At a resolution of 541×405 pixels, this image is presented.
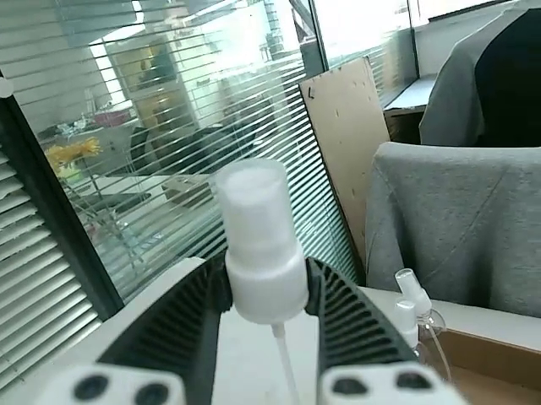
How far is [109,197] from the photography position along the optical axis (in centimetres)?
77.8

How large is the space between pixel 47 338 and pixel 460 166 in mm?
722

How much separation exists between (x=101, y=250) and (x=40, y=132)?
0.815 ft

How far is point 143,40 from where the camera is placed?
0.826m

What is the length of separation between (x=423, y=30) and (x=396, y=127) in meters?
0.720

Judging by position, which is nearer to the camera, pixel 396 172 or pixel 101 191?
pixel 396 172

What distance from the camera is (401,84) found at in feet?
5.698

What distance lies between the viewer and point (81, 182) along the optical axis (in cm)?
73.8

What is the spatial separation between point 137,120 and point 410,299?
2.235 ft

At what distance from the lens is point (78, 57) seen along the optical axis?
721mm

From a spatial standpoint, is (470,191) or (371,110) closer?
(470,191)

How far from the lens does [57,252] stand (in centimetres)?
68.9

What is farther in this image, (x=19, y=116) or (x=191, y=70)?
(x=191, y=70)

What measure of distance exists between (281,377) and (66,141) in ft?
1.871

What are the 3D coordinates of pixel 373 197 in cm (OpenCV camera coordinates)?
(14.2, -0.9, 56.8)

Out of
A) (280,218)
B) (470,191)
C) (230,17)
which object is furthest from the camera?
(230,17)

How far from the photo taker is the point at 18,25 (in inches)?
25.35

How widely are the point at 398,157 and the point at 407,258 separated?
169 mm

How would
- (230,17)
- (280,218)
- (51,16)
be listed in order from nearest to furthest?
(280,218)
(51,16)
(230,17)

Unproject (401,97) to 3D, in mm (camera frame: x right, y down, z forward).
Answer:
(524, -446, 1616)

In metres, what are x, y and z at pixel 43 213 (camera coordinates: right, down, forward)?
(-0.406, 0.018, 0.661)

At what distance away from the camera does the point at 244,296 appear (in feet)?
0.391

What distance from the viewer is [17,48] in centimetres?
63.8
